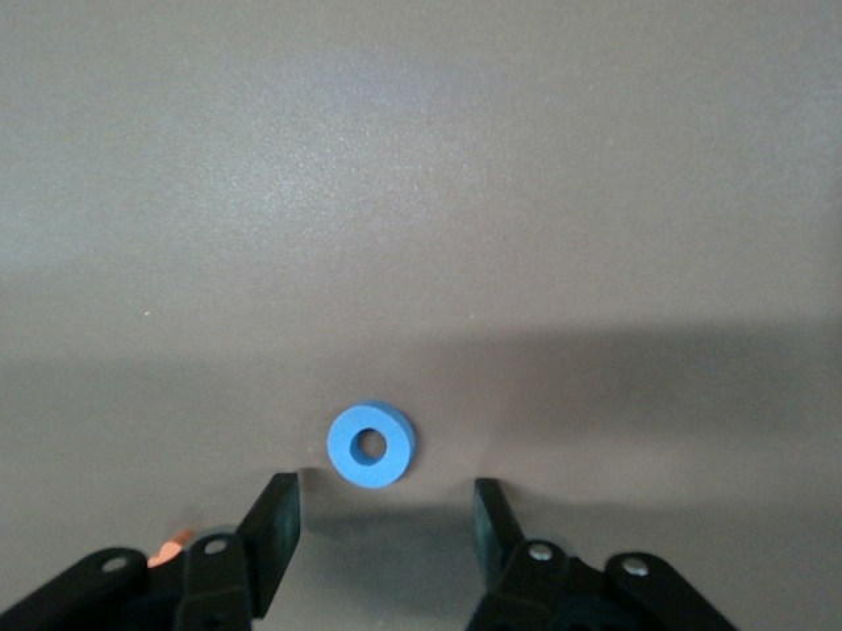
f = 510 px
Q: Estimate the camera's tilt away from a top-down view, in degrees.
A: 11 degrees
